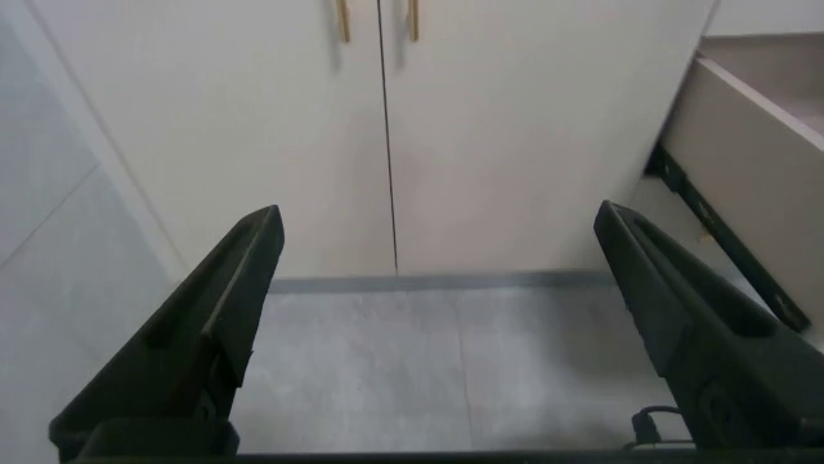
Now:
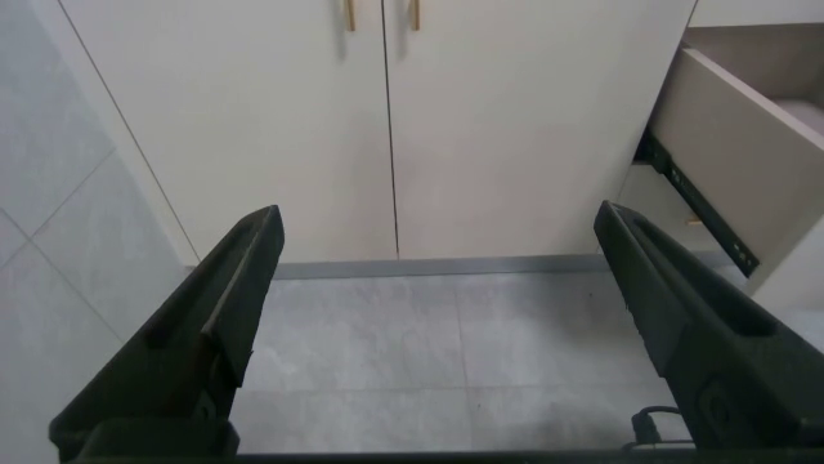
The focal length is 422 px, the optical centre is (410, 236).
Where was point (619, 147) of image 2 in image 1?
[629, 157]
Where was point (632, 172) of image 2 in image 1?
[643, 186]
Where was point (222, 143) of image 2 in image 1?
[211, 157]
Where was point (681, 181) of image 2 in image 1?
[694, 197]
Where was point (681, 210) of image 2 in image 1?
[692, 225]
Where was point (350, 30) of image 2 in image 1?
[345, 41]
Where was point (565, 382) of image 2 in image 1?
[571, 403]
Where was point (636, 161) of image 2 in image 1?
[647, 175]
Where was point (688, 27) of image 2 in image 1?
[703, 36]
